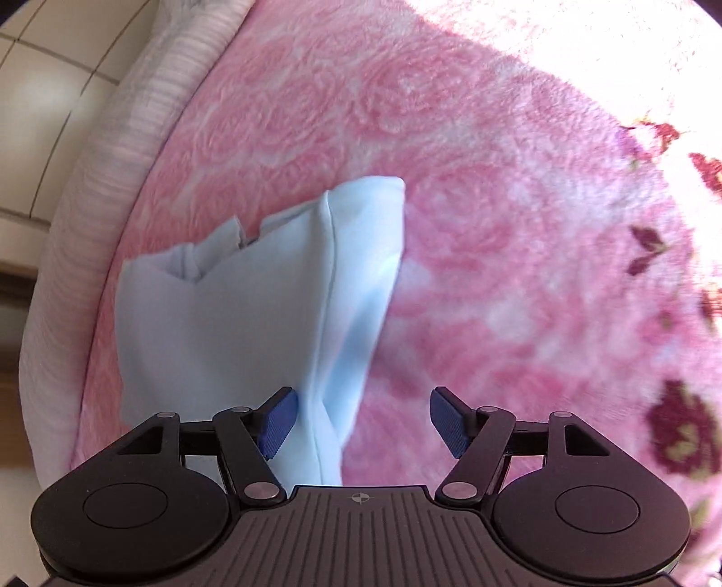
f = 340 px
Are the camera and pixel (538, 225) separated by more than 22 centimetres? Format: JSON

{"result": false}

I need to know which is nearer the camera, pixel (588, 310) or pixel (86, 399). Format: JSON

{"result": "pixel (588, 310)"}

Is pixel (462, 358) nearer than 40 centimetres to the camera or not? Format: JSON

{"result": true}

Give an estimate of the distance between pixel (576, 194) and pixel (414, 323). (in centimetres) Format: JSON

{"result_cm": 12.2}

